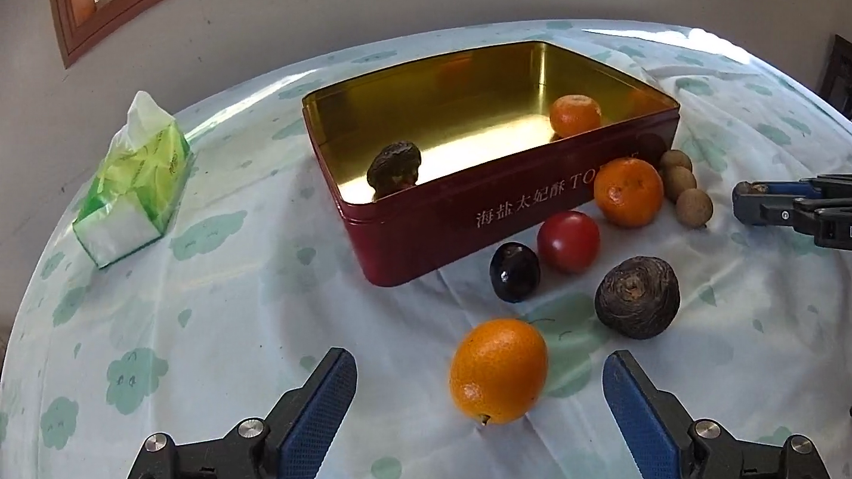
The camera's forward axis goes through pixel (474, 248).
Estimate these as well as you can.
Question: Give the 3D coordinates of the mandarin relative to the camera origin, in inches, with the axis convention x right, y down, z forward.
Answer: (2.7, -4.0, 9.8)

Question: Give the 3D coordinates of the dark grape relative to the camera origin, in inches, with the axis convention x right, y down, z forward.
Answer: (0.6, 0.3, 6.3)

